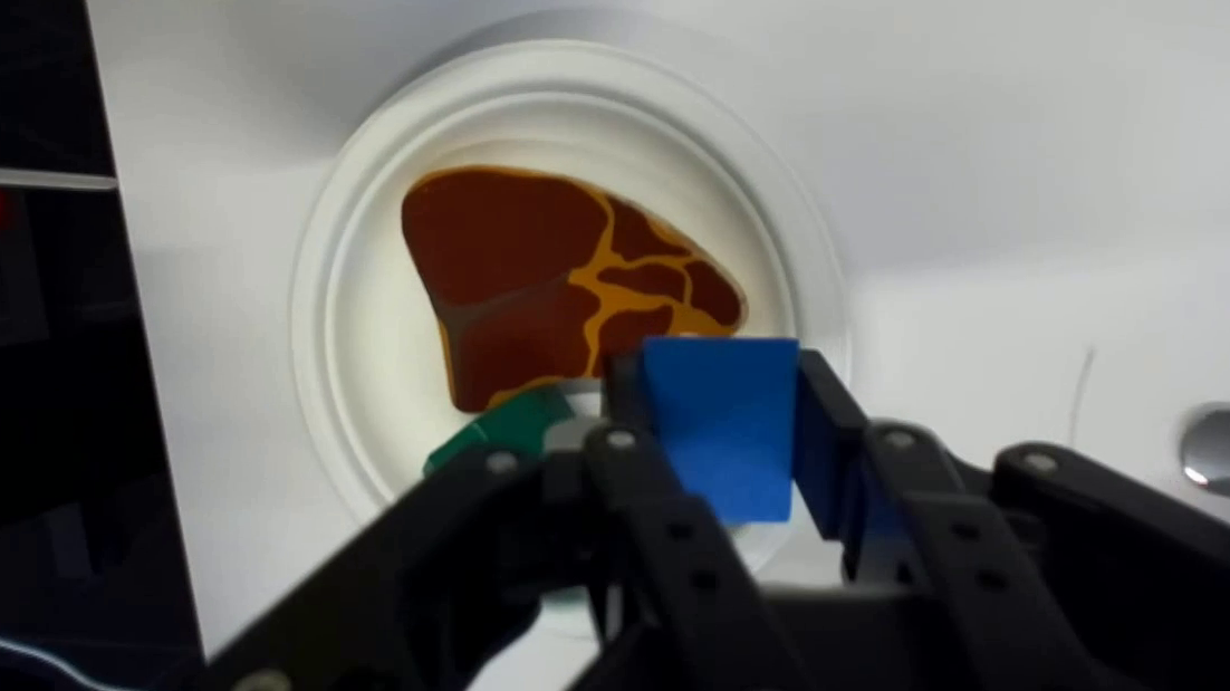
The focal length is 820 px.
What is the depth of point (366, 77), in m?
0.23
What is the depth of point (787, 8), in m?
0.20
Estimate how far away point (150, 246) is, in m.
0.26
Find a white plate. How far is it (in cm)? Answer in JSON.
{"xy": [371, 293], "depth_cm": 23.2}
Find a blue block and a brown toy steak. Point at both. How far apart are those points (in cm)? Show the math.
Blue block: at (728, 438), depth ≈ 15.5 cm
Brown toy steak: at (521, 271), depth ≈ 20.9 cm
Gap in the image plane ≈ 5.4 cm
Depth gap = 20.9 − 15.5 = 5.4 cm
Total distance = √(gap in the image plane² + depth gap²) = √(5.4² + 5.4²) = 7.6 cm
